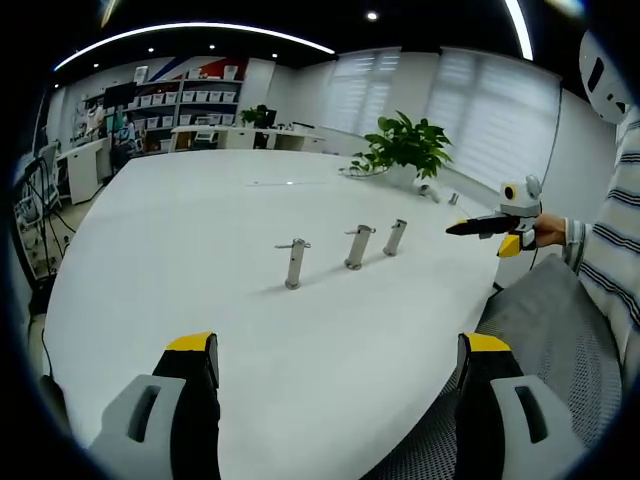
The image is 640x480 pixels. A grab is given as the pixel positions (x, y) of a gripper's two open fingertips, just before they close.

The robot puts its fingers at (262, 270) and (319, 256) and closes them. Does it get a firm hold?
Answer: Yes

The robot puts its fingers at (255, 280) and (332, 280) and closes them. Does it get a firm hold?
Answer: No

